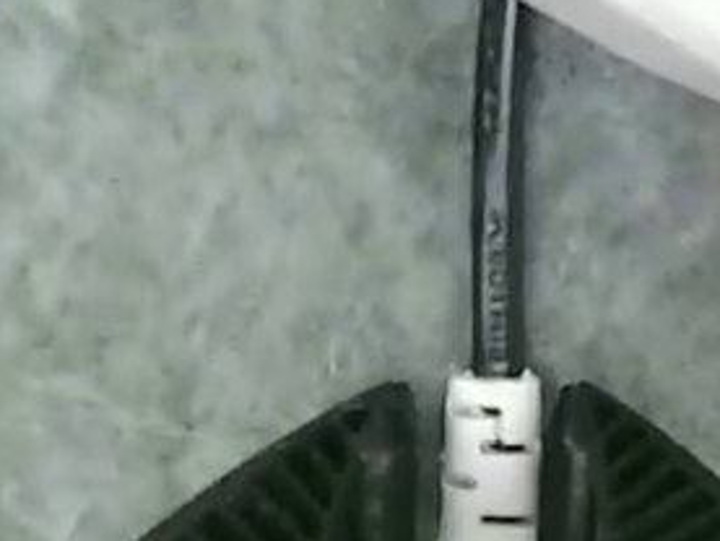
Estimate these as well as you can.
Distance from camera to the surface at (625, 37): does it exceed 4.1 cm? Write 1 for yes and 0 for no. 1
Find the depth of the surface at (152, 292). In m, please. around 0.114 m
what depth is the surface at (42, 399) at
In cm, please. around 11.5 cm
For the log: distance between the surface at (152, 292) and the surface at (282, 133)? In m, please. around 0.019 m
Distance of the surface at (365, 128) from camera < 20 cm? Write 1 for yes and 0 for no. 1
